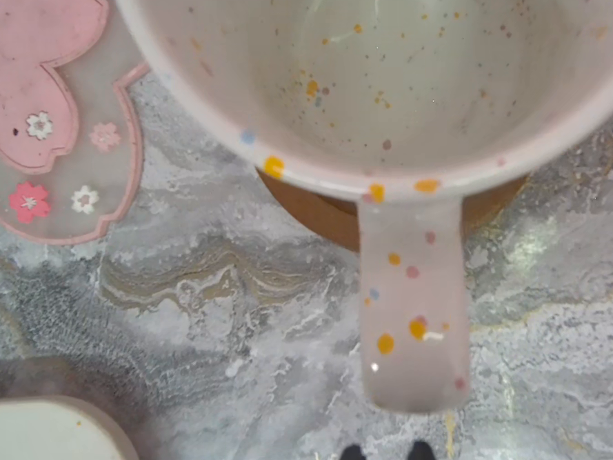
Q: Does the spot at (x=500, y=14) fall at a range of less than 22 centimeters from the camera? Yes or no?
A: Yes
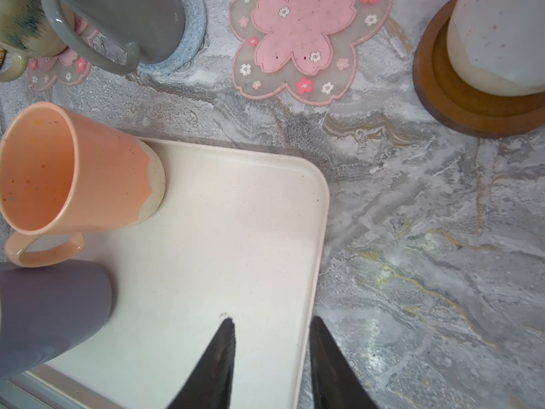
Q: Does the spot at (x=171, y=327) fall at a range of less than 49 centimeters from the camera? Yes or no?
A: Yes
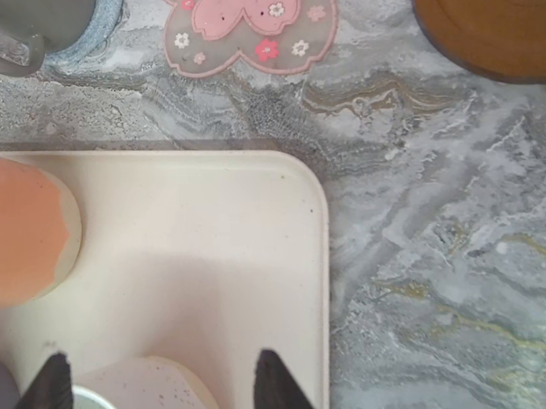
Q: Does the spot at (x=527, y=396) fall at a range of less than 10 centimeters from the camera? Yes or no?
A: No
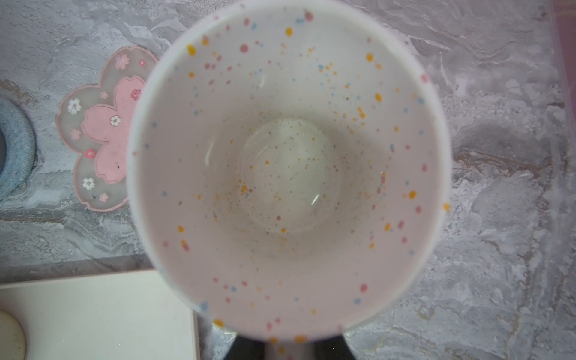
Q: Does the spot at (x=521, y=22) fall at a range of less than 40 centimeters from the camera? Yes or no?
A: Yes
